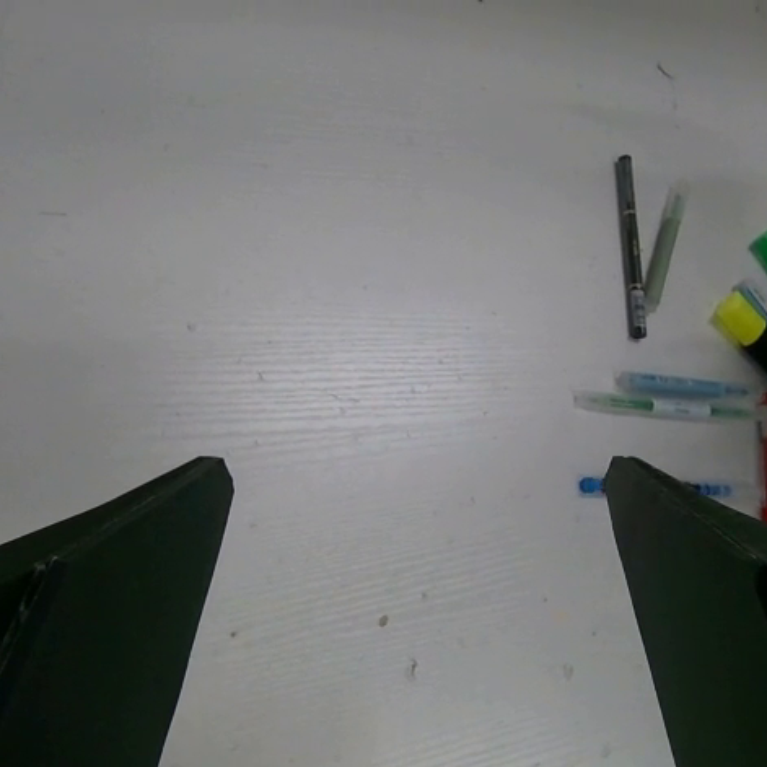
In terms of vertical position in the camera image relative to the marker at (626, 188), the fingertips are further down.
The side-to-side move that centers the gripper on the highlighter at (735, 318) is 8.7 in to the right.
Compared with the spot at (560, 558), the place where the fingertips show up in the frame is higher.
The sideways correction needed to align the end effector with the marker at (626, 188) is 5.5 in to the right.
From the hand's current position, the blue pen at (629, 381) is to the right.
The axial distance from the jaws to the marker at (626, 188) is 12.6 in.
